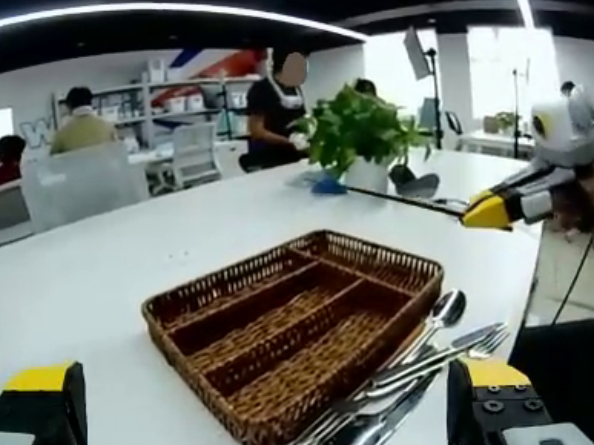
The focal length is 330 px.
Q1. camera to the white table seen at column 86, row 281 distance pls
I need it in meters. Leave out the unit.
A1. 0.502

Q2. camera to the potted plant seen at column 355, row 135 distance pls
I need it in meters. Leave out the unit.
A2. 0.855

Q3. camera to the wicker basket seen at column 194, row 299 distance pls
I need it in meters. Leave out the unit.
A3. 0.421

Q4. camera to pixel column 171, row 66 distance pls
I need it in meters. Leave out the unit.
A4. 3.944

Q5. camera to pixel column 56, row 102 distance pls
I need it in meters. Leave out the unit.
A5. 3.088

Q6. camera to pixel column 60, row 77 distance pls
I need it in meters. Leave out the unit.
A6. 3.053

